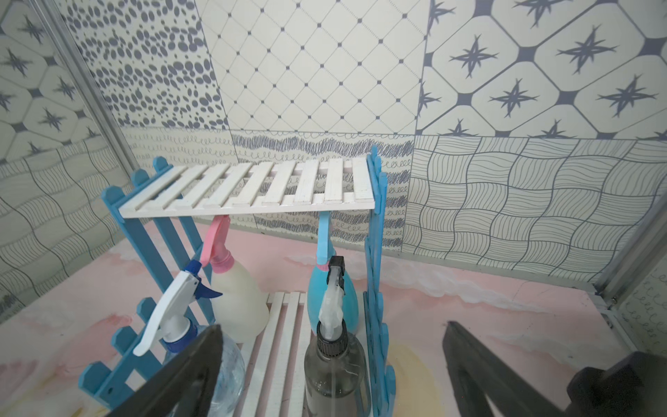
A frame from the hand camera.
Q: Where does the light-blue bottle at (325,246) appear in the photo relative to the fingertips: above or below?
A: The light-blue bottle at (325,246) appears above the fingertips in the photo.
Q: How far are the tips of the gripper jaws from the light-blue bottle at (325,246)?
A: 0.202 m, roughly.
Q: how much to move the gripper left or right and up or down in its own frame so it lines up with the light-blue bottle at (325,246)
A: Move the gripper 0.009 m to the left and 0.090 m down.
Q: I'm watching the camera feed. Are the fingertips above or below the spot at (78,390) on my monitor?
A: The fingertips appear above the spot at (78,390) in the camera image.
